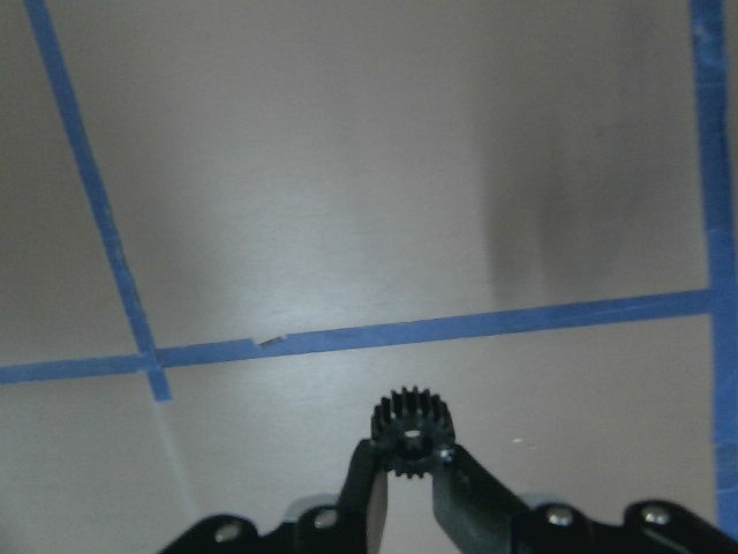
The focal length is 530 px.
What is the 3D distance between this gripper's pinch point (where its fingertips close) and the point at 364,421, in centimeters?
8.5

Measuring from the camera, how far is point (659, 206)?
19.3cm

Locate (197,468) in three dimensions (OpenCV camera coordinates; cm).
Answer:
(-9.0, 9.8, 27.0)

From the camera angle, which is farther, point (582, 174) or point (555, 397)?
point (555, 397)

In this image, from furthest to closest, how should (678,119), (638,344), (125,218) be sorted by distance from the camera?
(125,218) > (638,344) > (678,119)

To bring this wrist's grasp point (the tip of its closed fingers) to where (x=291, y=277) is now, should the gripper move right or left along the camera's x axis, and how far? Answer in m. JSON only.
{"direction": "left", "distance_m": 0.047}

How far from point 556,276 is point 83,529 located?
29.0cm

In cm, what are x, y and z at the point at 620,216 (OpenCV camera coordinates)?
(9.0, -2.1, 19.7)

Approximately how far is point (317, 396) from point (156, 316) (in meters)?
0.084

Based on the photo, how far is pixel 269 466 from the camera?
0.856 ft

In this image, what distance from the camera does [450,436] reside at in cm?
14.8

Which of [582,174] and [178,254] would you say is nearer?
[582,174]

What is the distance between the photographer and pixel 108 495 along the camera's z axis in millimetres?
287

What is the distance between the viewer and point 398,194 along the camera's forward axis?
0.210 metres

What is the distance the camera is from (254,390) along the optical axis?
0.249 metres

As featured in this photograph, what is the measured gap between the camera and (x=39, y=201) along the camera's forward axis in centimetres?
24.1

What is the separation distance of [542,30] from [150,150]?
0.527 feet

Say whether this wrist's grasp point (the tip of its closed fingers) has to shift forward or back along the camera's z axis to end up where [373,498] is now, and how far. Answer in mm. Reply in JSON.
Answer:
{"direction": "back", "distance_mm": 35}

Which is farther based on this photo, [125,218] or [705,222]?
[125,218]

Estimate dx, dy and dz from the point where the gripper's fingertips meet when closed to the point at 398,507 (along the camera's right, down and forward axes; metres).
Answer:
(0.000, 0.051, 0.094)

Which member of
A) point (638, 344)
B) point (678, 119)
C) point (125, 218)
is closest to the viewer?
point (678, 119)

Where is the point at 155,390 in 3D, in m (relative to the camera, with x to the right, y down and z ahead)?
(-0.108, 0.057, 0.260)

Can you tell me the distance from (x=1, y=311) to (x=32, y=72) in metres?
0.119

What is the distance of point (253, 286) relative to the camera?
23.3 centimetres

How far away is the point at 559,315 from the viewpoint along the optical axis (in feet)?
0.696

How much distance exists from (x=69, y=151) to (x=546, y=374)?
22.4cm

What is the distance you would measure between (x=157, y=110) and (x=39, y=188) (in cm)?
7.1
